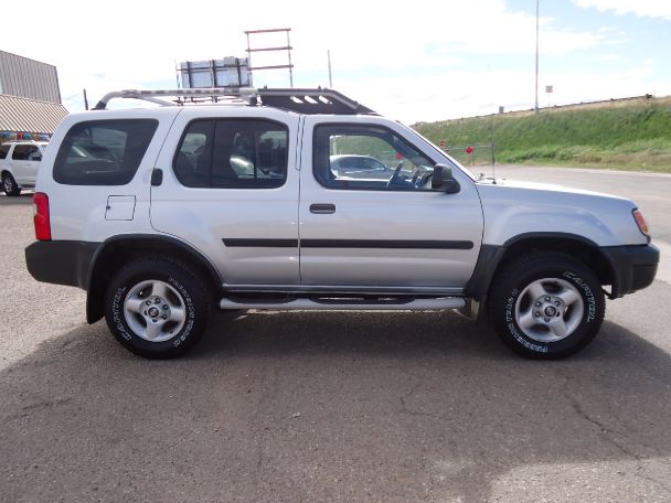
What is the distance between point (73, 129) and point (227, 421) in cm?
269

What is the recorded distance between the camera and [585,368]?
414 cm

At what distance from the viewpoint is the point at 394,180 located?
4345 millimetres

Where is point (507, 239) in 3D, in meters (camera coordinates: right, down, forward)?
(1.31, -0.09, 4.18)

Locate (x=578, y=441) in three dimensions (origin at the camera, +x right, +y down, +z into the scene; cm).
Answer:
(139, 108, 312)

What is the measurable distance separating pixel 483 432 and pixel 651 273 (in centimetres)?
211

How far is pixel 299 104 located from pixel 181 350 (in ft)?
7.60

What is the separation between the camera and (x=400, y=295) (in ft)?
14.4

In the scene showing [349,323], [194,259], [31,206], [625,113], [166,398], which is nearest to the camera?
[166,398]

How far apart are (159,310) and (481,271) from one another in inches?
101

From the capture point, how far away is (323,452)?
3043 mm

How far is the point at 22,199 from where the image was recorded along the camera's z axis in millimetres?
19582

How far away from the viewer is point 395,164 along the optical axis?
14.6 ft

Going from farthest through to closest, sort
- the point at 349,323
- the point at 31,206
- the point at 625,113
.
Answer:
1. the point at 625,113
2. the point at 31,206
3. the point at 349,323

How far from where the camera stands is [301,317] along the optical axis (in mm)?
5499

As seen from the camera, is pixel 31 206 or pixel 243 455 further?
pixel 31 206

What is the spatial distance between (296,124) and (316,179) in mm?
477

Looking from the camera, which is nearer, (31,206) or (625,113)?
(31,206)

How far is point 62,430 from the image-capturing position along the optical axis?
3.32 meters

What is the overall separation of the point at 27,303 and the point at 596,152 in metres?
44.8

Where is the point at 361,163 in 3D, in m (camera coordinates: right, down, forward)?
(0.22, -0.73, 4.55)

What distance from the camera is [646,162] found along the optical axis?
31619mm

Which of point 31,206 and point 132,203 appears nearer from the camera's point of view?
point 132,203
